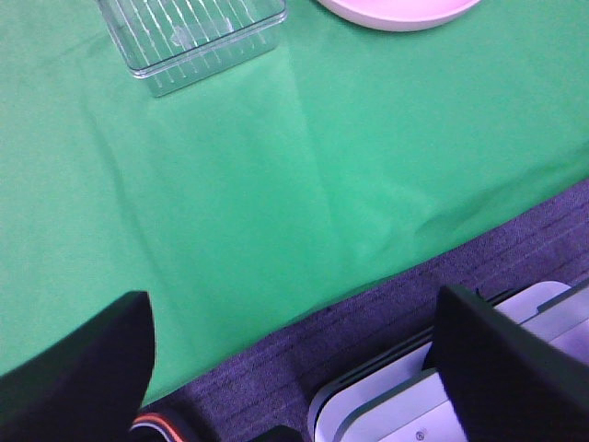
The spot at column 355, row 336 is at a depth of 102 cm.
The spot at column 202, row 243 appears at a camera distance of 36 cm.
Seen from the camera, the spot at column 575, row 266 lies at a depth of 110 cm.
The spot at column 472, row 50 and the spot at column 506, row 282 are 81 cm apart.
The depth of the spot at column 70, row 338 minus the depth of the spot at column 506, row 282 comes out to -99 cm.
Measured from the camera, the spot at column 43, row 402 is 7 cm away.
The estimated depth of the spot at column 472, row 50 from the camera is 42 cm.
